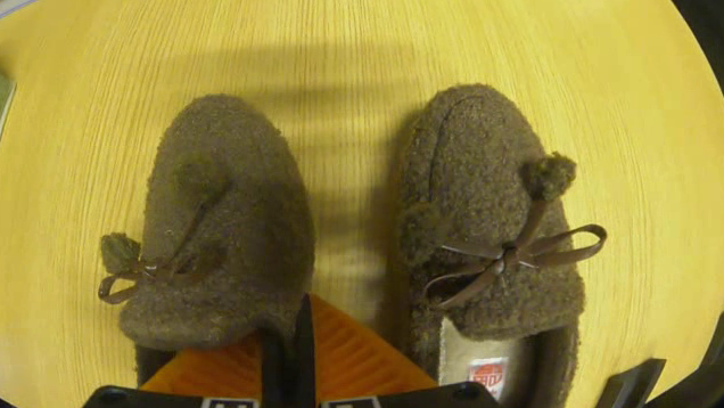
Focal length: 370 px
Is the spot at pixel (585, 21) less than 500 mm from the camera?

Yes.

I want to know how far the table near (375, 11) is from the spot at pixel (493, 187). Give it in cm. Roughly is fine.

18 cm.

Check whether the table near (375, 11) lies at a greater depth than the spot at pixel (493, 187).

Yes.

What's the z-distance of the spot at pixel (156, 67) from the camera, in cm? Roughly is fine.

23 cm.

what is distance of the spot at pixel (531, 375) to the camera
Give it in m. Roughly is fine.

0.15 m.

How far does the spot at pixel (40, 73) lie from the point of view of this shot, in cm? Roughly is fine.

22 cm.

